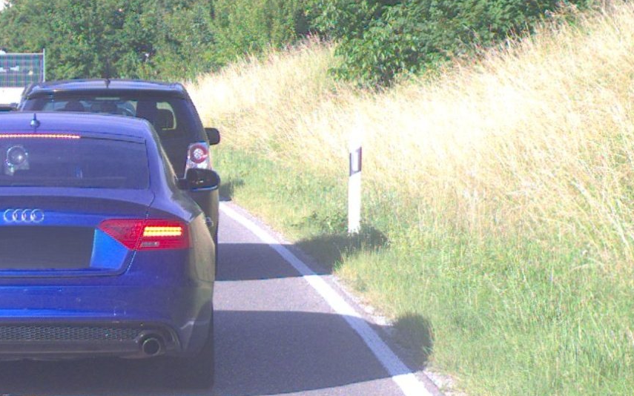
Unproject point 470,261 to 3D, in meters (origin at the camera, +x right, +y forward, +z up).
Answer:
(1.12, 18.67, -0.46)

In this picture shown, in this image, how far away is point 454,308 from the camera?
1653 centimetres

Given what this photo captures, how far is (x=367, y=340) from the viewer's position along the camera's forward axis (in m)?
15.7

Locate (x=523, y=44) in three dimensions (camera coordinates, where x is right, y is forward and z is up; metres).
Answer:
(3.74, 46.01, 2.77)

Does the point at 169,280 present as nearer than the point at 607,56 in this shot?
Yes

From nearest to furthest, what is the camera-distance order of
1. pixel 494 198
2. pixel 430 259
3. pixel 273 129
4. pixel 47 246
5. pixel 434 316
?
pixel 47 246, pixel 434 316, pixel 430 259, pixel 494 198, pixel 273 129

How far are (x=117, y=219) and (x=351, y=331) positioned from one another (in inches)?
185

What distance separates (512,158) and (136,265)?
16.5 metres

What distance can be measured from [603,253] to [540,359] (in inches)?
230

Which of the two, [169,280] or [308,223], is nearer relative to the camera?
[169,280]

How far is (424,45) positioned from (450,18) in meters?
6.10

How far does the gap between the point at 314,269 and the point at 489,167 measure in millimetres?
5062

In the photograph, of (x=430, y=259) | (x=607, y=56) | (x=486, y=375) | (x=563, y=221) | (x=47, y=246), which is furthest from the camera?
(x=607, y=56)

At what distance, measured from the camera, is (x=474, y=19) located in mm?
45588

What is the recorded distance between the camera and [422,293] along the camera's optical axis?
698 inches

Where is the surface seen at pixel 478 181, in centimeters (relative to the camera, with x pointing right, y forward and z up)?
(160, 2516, 16)

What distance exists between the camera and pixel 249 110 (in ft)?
174

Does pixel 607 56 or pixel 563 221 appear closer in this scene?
pixel 563 221

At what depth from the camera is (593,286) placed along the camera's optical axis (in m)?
16.7

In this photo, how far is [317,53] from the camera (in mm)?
76441

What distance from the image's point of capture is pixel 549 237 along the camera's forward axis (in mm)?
19603

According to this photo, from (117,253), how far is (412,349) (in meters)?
4.03

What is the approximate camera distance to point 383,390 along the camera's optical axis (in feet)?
42.9
